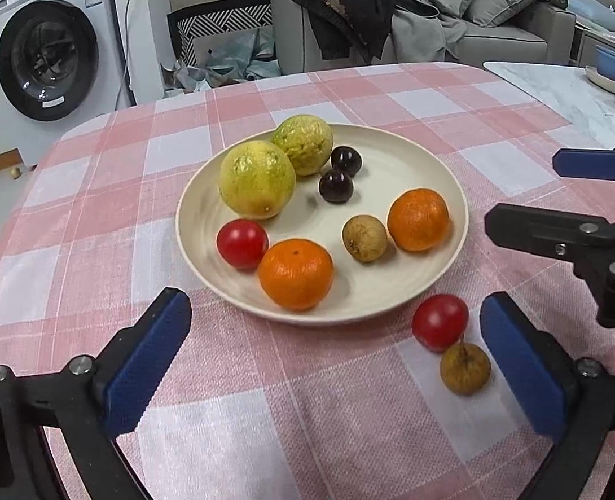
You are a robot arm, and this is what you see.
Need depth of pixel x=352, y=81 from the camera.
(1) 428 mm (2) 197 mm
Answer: (1)
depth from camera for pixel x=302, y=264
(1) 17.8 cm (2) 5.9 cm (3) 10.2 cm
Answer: (1)
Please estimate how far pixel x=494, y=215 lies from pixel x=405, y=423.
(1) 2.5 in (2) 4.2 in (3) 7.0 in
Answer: (2)
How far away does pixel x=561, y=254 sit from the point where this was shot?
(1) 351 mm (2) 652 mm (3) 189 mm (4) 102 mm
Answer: (4)
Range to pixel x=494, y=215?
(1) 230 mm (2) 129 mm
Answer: (2)
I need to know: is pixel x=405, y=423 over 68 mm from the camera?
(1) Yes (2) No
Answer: (1)
